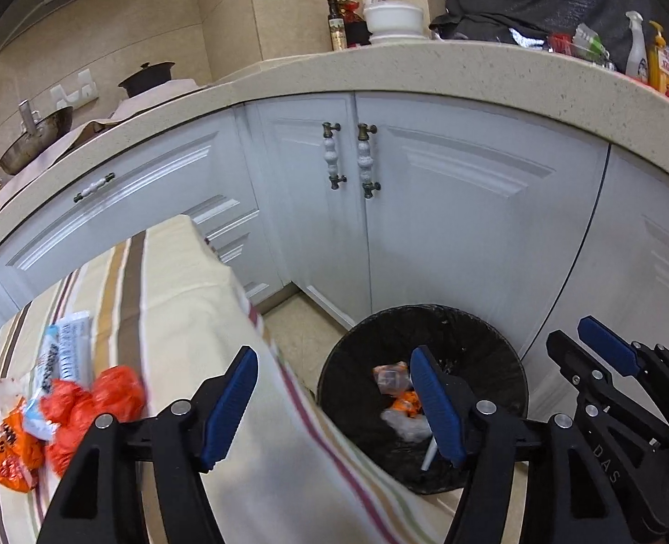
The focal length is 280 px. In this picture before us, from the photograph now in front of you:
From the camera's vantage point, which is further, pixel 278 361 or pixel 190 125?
pixel 190 125

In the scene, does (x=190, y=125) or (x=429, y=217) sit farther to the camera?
(x=190, y=125)

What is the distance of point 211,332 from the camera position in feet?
0.616

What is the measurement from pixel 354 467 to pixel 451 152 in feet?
1.084

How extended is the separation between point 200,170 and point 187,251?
17.18 inches

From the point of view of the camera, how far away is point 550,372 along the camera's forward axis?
0.302 metres

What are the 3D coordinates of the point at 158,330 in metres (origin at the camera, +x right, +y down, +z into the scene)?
(-0.143, 0.047, 0.194)

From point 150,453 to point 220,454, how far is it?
0.89 inches

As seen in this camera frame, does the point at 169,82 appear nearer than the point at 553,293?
No

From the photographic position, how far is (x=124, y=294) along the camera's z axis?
0.784 feet

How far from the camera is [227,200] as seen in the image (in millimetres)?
708

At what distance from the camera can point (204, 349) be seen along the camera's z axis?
0.176 metres

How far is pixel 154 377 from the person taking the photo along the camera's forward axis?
0.523 ft

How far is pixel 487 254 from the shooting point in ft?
1.063

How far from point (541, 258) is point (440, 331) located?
0.647ft

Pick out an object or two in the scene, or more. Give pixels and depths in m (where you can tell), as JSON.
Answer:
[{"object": "dark pot", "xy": [148, 76], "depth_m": 0.557}, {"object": "wok", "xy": [35, 138]}, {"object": "blue-white packet", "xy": [65, 351]}, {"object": "speckled countertop", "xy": [426, 70], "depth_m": 0.225}, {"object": "striped tablecloth", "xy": [187, 296], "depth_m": 0.222}, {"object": "orange wrapper", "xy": [7, 457]}]

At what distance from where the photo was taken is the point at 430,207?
1.188ft

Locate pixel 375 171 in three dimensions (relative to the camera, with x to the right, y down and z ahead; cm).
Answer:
(6.1, -15.2, 40.7)
